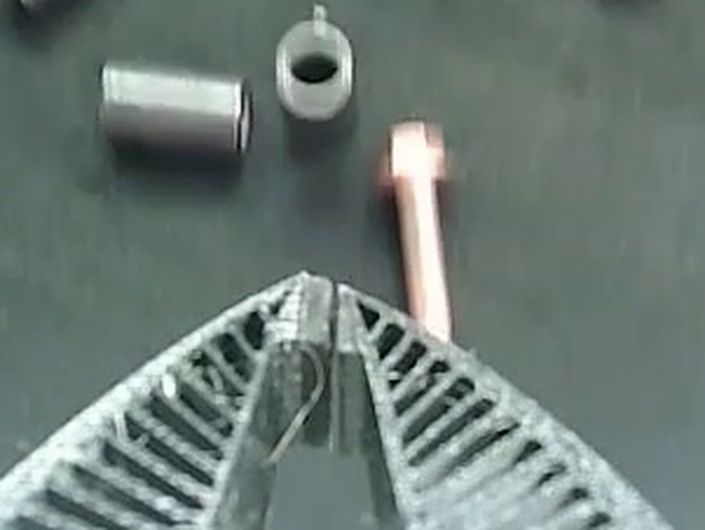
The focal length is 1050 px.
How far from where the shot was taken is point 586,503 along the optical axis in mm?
97

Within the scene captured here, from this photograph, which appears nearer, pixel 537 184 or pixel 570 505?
pixel 570 505

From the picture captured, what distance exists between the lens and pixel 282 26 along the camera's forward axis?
0.267 m

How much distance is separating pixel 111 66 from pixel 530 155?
0.342 ft

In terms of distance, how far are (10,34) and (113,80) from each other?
0.122 feet

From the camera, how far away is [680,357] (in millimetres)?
248

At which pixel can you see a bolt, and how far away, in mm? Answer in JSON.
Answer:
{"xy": [420, 223], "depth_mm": 247}

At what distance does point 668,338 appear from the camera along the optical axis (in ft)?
0.816

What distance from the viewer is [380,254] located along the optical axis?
0.834 feet

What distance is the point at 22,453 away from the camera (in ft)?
0.809

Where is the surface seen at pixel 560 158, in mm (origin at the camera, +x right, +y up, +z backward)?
(52, 26, -258)

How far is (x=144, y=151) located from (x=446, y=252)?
78mm

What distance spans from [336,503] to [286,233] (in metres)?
0.063

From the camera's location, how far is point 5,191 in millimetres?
259

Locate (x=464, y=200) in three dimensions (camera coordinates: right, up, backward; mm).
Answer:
(27, 16, -256)

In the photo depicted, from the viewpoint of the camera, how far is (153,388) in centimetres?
11.0

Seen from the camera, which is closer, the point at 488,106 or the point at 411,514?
the point at 411,514

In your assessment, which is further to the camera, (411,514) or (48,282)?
(48,282)
